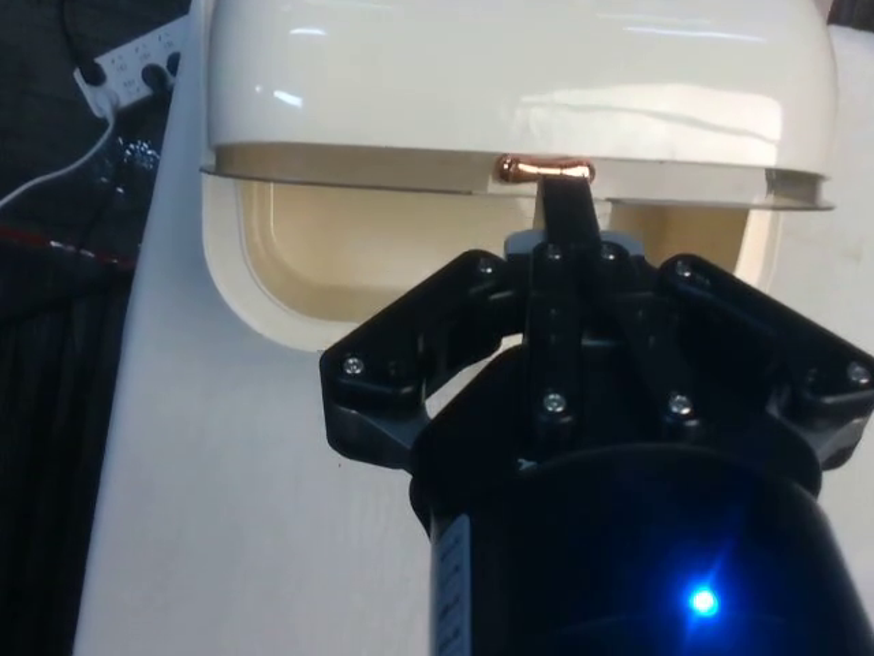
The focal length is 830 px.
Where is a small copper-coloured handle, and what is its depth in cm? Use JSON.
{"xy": [514, 170], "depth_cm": 37.0}
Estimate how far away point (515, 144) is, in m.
0.360
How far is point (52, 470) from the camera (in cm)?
129.6
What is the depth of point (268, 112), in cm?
36.3
